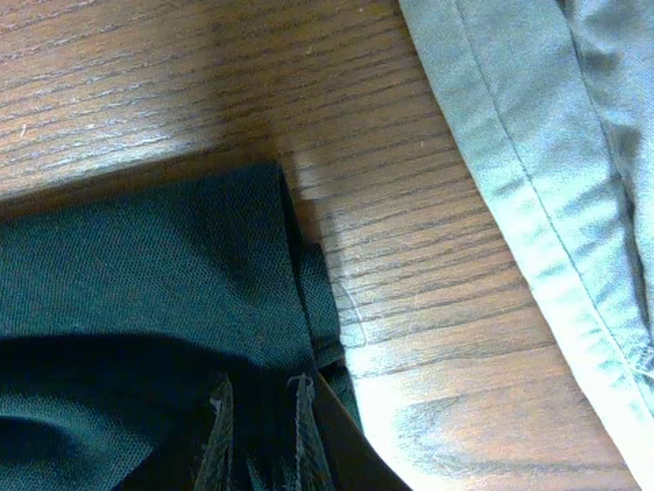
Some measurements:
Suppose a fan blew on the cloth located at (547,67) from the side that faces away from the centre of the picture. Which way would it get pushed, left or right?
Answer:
Left
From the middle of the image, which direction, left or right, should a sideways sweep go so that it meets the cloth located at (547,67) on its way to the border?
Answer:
Right
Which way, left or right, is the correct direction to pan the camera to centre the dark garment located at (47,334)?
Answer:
Left
